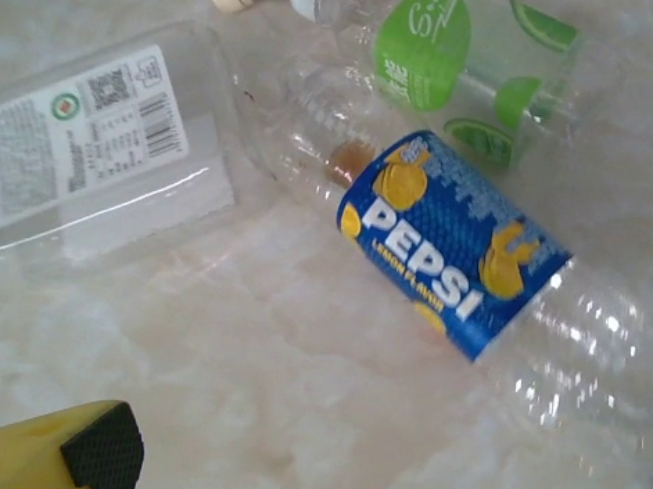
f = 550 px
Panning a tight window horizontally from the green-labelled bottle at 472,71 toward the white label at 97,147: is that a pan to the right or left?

left

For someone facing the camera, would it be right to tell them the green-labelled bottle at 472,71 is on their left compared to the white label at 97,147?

yes

